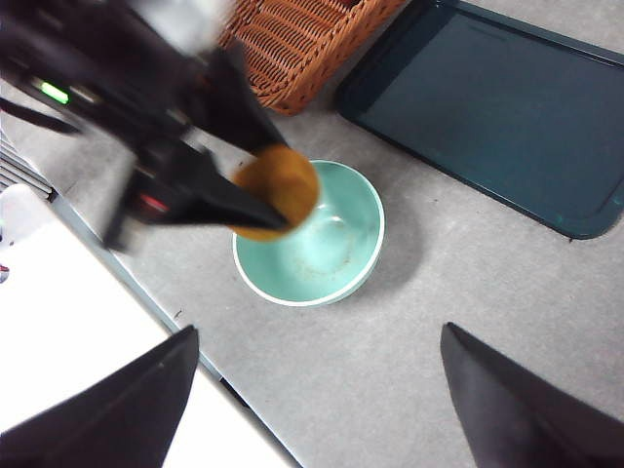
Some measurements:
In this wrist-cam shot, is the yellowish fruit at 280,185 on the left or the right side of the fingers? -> Left.
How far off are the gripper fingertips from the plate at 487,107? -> 33.2 cm.
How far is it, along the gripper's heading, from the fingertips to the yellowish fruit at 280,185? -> 14.1 cm.
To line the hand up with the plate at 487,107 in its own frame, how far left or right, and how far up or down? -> Right 14.7 cm, then up 3.4 cm.
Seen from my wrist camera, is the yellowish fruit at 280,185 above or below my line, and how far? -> Up 0.6 cm.
